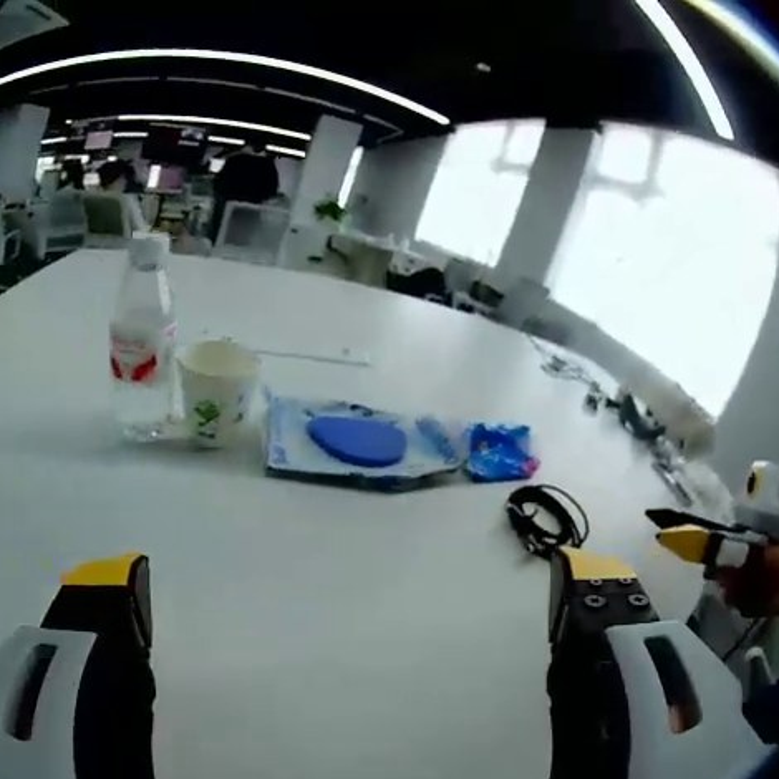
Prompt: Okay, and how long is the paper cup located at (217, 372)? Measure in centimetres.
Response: Approximately 9.0 cm

